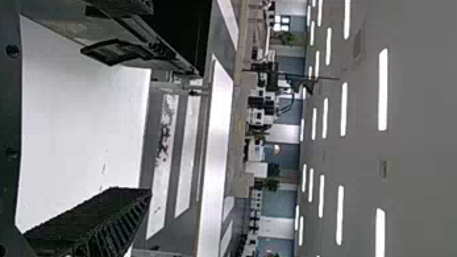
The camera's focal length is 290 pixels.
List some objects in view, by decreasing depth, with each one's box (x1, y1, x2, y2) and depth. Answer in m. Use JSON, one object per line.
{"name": "green potted plant", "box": [265, 178, 281, 192], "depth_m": 12.510}
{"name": "green potted plant", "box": [274, 32, 295, 46], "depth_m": 12.020}

